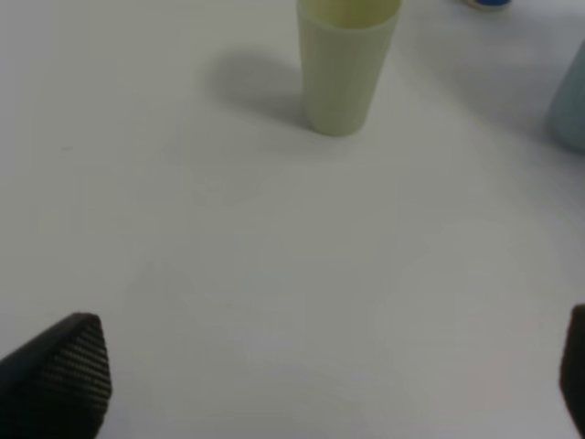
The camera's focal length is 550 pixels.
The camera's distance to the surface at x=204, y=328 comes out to 34.4 centimeters.
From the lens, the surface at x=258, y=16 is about 55.3 centimeters away.
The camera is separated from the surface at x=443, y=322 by 34.8 centimeters.
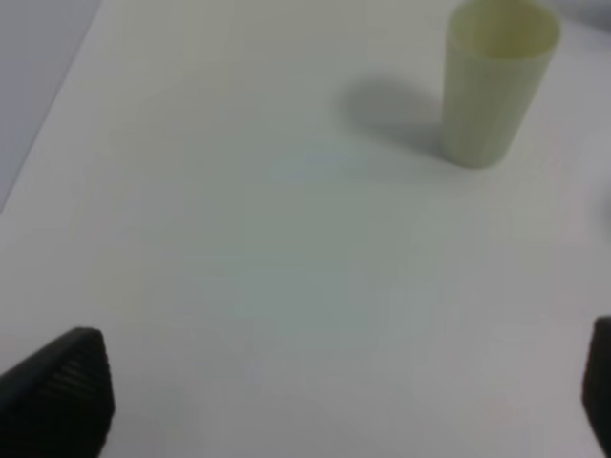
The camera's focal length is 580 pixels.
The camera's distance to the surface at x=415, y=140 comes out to 47.0 centimeters.
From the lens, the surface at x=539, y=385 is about 32.9 centimeters away.
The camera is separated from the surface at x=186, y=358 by 35.7 centimeters.
